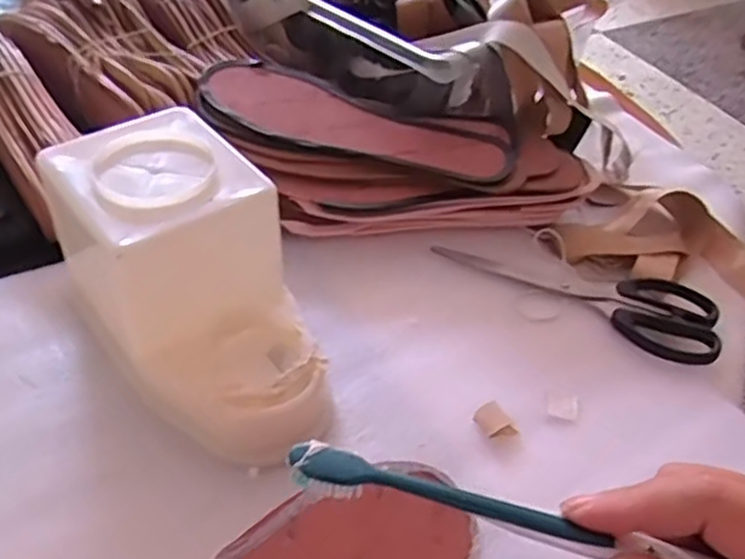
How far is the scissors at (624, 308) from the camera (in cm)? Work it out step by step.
Edges: (439, 246), (693, 364)
Physical size across the line of sight ~ 20.7 cm
Apparent size = sqrt((693 - 439)**2 + (364 - 246)**2) = 280 px
Focal length ~ 700 px
Depth = focal length * physical size / apparent size = 700 * 20.7 / 280 = 51.8 cm
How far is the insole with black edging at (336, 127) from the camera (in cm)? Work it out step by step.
Edges: (198, 82), (512, 165)
Physical size across the line of sight ~ 25.2 cm
Apparent size = sqrt((512 - 198)**2 + (165 - 82)**2) = 325 px
Depth = focal length * physical size / apparent size = 700 * 25.2 / 325 = 54.3 cm
